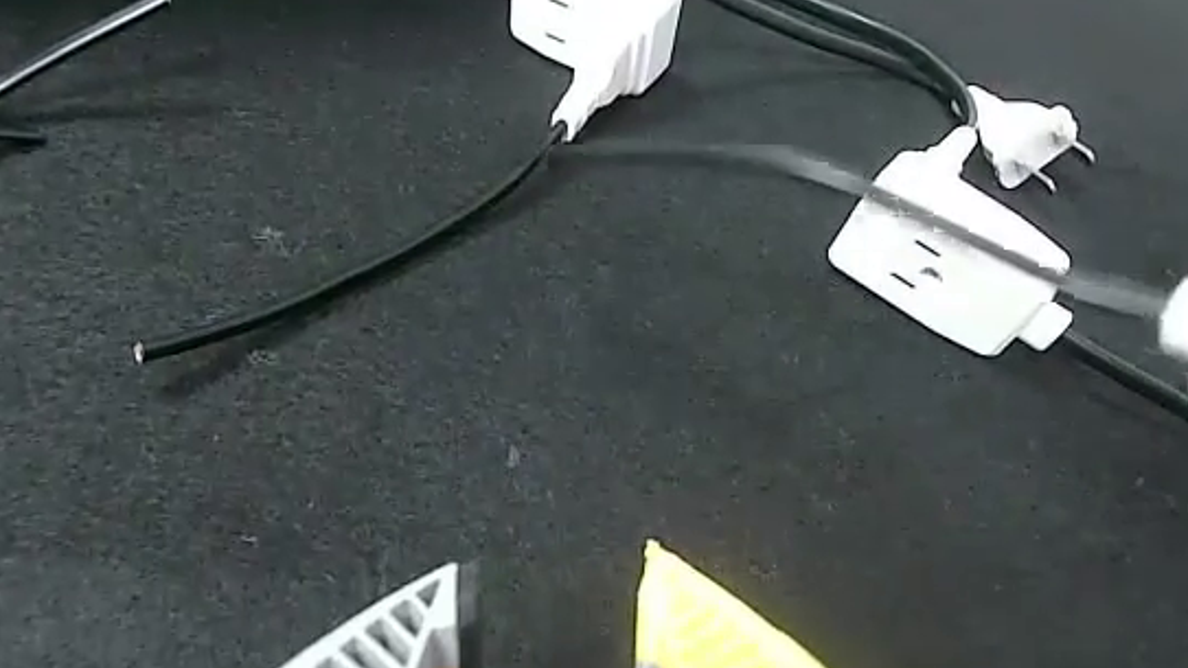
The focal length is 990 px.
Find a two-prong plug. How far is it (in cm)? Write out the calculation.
Pixel: (1020, 130)
Edges: (1018, 186), (1036, 103)
Apparent size = √((1036 - 1018)² + (186 - 103)²) = 85 px
True size ≈ 2.4 cm
Distance = focal length × true size / apparent size = 990 × 2.4 / 85 = 28.0 cm
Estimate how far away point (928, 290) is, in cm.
24.6
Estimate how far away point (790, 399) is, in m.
0.232
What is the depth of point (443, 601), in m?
0.121
